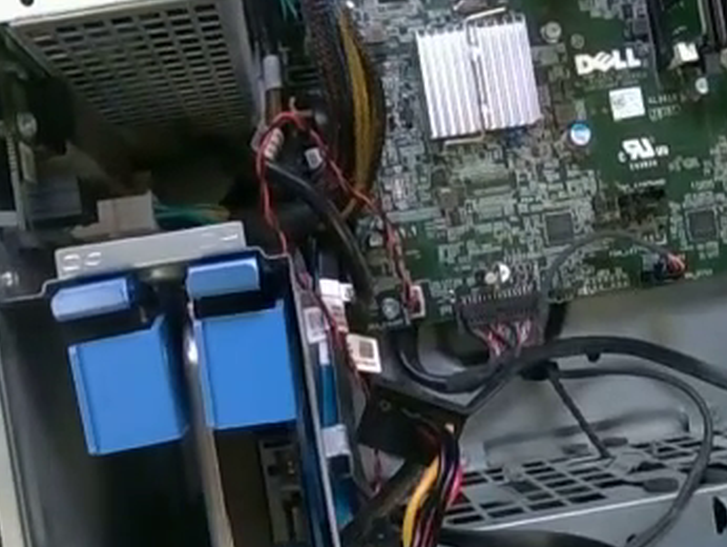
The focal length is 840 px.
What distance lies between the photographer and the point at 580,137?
335 mm

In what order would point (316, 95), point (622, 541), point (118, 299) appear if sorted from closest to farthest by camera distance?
point (118, 299), point (622, 541), point (316, 95)

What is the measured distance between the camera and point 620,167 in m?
0.344

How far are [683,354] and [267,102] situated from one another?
196 millimetres

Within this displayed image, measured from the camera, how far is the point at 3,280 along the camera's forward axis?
18.8 centimetres

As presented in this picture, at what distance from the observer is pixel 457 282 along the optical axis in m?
0.334

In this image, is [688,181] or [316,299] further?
[688,181]

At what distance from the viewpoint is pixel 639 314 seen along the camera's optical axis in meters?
0.352

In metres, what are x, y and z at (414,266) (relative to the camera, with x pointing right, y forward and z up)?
(0.020, 0.333, 0.003)

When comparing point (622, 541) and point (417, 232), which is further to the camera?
point (417, 232)

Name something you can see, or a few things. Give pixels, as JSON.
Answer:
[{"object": "black disk wire plug", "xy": [383, 505]}]

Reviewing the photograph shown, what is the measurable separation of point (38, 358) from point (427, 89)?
0.624ft

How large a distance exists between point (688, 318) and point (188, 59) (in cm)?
23.6

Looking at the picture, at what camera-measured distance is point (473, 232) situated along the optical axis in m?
0.336

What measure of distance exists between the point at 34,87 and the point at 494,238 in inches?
7.32

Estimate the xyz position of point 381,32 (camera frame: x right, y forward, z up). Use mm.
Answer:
(7, 338, 95)

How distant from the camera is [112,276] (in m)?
0.190

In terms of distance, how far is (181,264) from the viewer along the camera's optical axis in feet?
0.637
